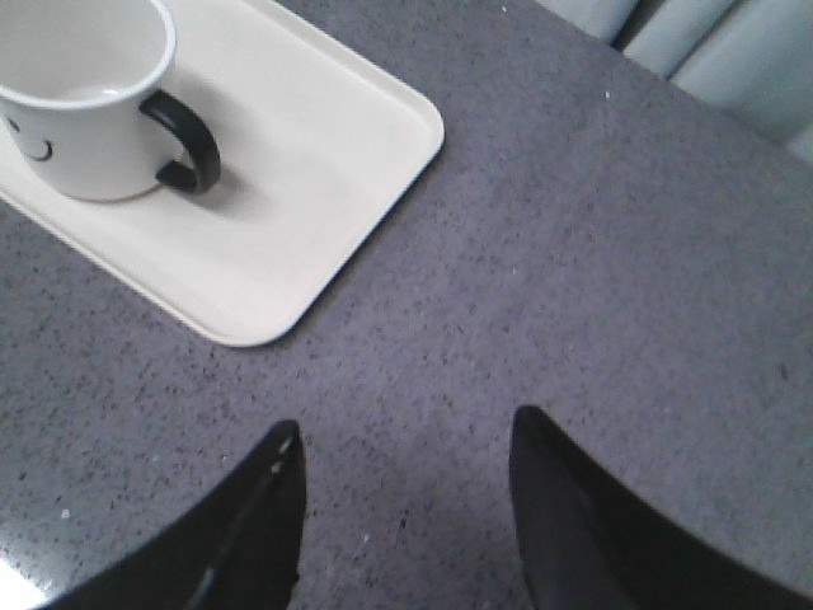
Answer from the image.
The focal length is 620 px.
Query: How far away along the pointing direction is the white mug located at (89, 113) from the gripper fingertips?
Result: Around 7.7 in forward.
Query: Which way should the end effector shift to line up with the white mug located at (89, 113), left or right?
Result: The white mug located at (89, 113)? left.
